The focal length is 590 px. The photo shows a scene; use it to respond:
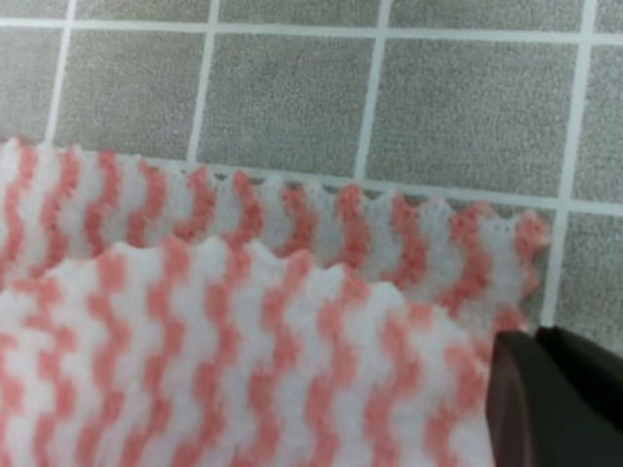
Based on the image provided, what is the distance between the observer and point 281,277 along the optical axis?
15.3 centimetres

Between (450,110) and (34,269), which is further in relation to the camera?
(34,269)

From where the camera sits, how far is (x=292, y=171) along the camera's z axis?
154 mm

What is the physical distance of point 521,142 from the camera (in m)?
0.139

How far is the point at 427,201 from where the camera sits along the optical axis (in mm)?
143

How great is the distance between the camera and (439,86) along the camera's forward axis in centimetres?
14.5

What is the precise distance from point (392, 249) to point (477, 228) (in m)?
0.020

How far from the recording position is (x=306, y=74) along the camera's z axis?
0.508ft

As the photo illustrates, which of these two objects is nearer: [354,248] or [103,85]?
[354,248]

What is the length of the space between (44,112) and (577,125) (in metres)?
0.146

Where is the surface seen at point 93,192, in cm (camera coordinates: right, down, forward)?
(-5.9, -1.7, 17.0)

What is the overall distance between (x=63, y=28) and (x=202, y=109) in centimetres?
5.4

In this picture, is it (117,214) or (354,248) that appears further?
(117,214)

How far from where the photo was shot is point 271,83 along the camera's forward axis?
0.157m

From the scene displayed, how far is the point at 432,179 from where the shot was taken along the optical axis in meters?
0.144

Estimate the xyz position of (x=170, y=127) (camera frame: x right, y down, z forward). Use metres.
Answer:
(-0.036, -0.034, 0.165)

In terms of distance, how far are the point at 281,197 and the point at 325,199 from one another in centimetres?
1.2

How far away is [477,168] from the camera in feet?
0.462

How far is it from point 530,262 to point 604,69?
0.046 meters

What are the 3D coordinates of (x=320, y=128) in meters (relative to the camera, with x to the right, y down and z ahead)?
(0.005, -0.031, 0.153)

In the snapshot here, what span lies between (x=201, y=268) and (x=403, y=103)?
6.8 centimetres
